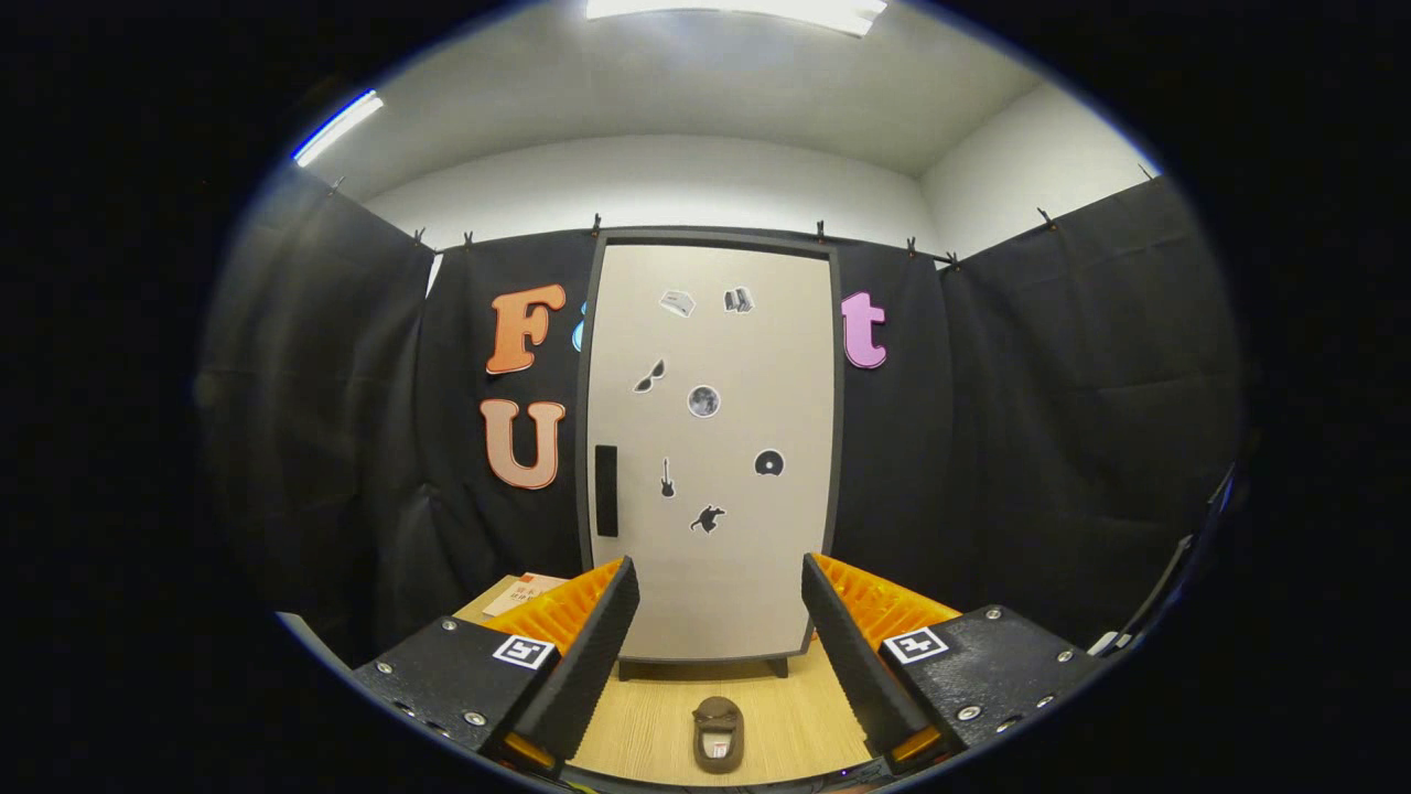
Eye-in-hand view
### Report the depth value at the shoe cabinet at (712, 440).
18.2 inches

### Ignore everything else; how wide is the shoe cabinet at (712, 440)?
14.0 inches

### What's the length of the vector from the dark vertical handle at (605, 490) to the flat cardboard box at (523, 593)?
18.8 inches

